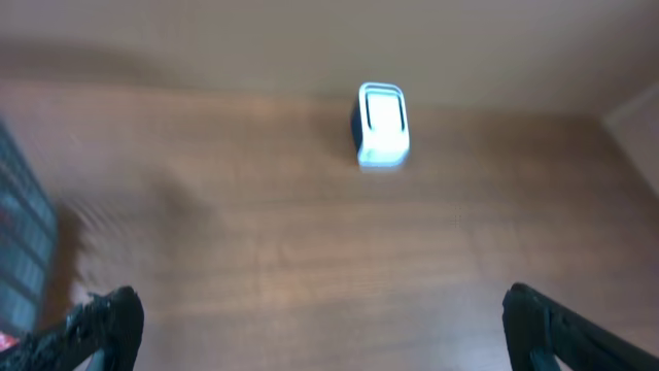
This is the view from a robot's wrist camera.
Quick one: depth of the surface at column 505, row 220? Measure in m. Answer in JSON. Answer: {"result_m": 0.625}
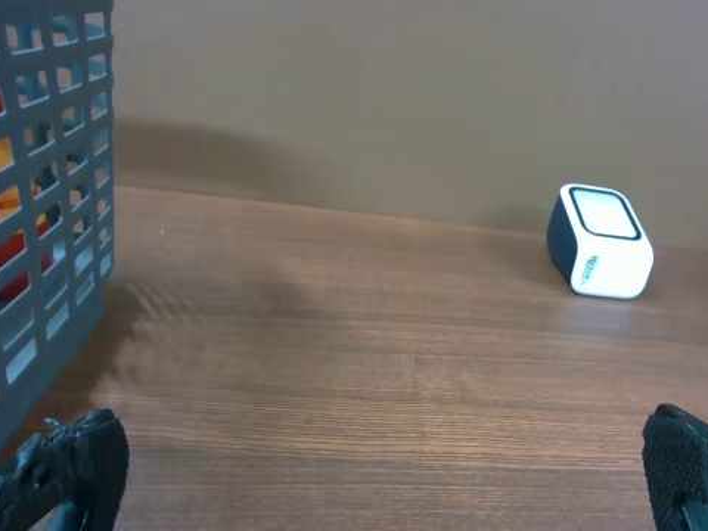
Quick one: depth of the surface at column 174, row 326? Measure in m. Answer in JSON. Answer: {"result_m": 0.392}
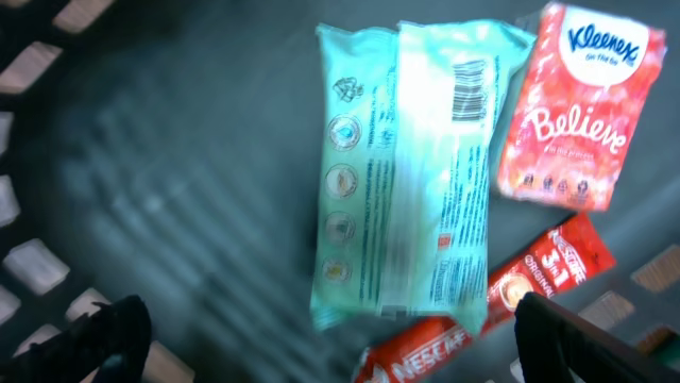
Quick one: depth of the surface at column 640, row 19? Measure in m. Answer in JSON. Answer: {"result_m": 0.155}
